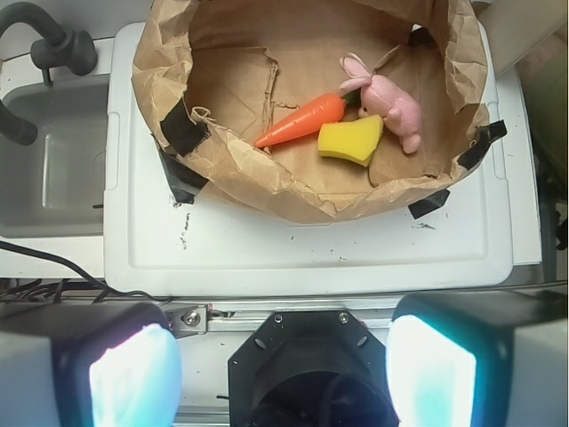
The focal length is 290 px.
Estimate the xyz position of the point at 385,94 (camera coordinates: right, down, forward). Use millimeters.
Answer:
(101, -108, 253)

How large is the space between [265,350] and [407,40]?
0.34 metres

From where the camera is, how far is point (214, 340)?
0.29 m

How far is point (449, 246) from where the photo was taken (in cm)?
28.6

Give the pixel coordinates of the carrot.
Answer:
(303, 119)

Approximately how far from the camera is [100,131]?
319 millimetres

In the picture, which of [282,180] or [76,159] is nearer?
[282,180]

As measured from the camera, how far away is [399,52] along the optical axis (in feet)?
0.95

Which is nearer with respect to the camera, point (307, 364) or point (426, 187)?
point (426, 187)

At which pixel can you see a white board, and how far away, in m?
(312,248), 0.291 m

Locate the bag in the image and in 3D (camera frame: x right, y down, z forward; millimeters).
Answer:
[267, 182], at (-2, -21, 176)

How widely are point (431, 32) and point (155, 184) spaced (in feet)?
1.01

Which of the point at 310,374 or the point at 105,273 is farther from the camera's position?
the point at 105,273

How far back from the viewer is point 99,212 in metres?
0.31

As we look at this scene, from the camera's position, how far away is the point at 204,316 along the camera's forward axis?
282mm

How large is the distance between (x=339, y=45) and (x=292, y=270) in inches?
9.51

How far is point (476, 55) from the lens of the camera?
200 mm

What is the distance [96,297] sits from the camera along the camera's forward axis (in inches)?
11.66

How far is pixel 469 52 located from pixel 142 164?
0.31 meters

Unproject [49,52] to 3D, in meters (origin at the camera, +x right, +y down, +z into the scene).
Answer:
(-0.233, -0.174, 0.283)

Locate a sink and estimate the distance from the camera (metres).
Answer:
[54, 161], 0.321 metres

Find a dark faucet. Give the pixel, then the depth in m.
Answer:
[45, 44], 0.280 m
